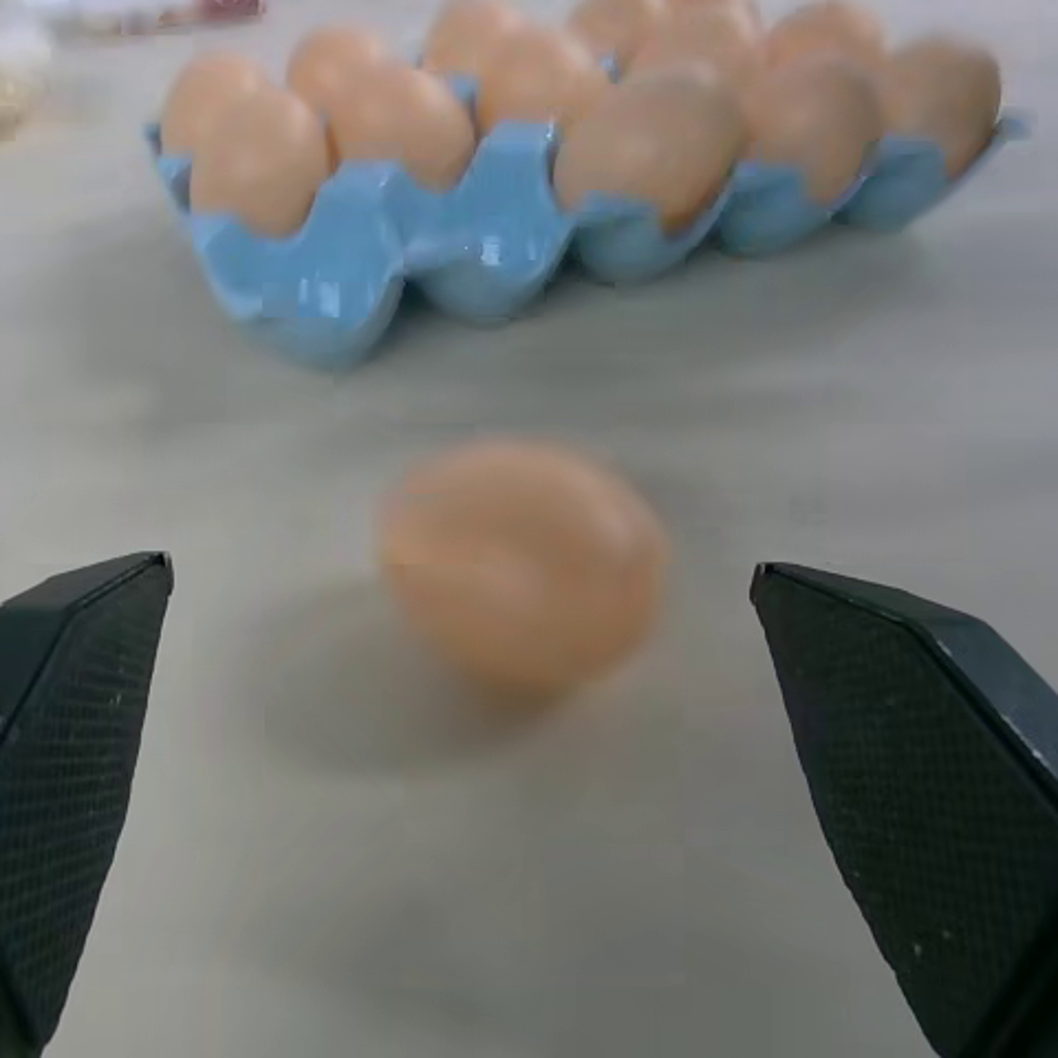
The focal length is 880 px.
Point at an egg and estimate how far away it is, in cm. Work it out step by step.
Pixel: (664, 142)
Opposite edges: (604, 104), (706, 205)
Apparent span = sqrt((706 - 604)**2 + (205 - 104)**2) = 144 px
Real span ~ 3.9 cm
Depth = focal length * real span / apparent span = 880 * 3.9 / 144 = 23.8 cm
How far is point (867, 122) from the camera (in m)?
0.234
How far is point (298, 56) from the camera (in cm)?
27.5
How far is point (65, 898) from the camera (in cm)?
7.1
